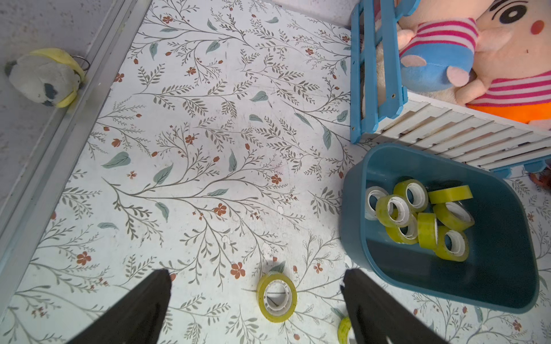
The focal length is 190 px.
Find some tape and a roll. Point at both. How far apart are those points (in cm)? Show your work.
Tape: pixel (412, 185), depth ≈ 30.6 cm
Roll: pixel (456, 254), depth ≈ 28.1 cm
Gap across the image ≈ 10.3 cm
Depth gap = 30.6 - 28.1 = 2.5 cm
Total distance = √(gap across the image² + depth gap²) = √(10.3² + 2.5²) = 10.6 cm
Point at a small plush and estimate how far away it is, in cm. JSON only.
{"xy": [44, 74], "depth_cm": 24.7}
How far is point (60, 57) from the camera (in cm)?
26.6
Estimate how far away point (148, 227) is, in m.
0.24
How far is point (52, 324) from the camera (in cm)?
20.2
